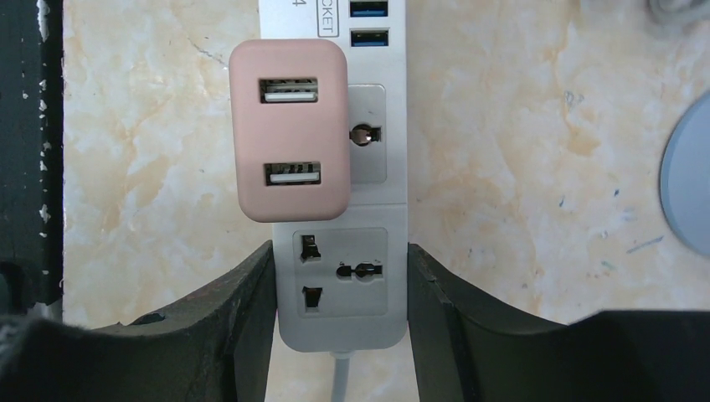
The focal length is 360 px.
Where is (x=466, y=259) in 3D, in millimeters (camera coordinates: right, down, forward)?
(64, 32, 209)

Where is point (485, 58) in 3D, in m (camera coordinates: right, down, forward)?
(0.070, -0.078, 0.193)

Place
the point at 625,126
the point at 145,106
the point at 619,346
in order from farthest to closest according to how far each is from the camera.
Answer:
the point at 625,126, the point at 145,106, the point at 619,346

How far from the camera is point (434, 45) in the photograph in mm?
190

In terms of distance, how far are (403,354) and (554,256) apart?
107 mm

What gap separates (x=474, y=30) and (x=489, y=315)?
0.541ft

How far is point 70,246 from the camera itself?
190mm

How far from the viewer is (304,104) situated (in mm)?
80

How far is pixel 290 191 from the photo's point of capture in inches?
3.35

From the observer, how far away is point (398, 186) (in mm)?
125

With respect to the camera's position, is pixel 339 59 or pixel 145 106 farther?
pixel 145 106

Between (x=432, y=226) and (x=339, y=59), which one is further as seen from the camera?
(x=432, y=226)

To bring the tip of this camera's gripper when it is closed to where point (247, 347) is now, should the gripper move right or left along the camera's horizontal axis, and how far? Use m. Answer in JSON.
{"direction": "left", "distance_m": 0.025}

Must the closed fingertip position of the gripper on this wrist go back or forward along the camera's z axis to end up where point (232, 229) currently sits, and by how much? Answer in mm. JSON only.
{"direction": "forward", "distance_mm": 46}

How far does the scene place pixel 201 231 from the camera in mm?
194

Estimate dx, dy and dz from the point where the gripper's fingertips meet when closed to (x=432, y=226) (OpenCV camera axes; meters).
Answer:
(0.047, -0.007, 0.055)

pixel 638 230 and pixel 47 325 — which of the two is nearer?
pixel 47 325

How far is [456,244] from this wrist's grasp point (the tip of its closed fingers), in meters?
0.085

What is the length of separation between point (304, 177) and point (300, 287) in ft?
0.187

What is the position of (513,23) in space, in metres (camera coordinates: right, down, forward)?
(0.084, -0.096, 0.192)

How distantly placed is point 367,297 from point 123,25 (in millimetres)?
176

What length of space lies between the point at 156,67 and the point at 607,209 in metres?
0.261

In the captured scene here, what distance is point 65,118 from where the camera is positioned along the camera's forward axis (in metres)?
0.180

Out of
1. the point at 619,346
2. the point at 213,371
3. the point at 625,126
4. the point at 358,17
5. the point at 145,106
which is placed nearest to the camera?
the point at 619,346

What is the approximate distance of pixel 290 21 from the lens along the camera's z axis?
0.371 ft

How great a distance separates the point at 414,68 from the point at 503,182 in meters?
0.080

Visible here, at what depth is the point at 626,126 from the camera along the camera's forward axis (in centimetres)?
20.5
